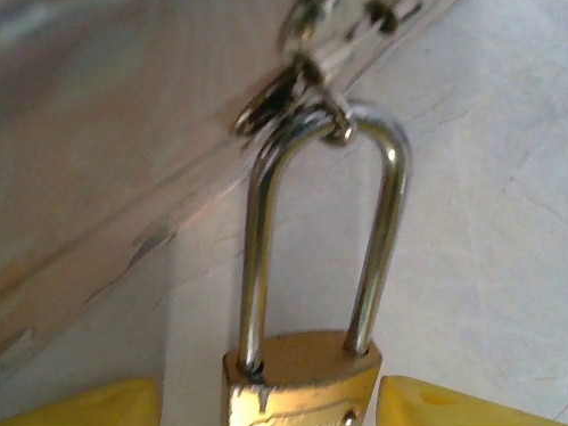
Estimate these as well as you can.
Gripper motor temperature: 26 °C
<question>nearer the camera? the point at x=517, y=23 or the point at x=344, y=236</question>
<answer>the point at x=344, y=236</answer>
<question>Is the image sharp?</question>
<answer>No, it's grainy and somewhat blurry</answer>
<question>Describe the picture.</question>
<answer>A padlock with a long shackle hangs from small metal links beside a shiny surface, with two yellow gripper fingers at the bottom edge.</answer>
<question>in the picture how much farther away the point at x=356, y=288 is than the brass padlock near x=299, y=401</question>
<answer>approximately 34 mm</answer>
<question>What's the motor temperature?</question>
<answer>26 °C</answer>
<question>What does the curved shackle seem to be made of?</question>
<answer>Shiny silvery metal</answer>
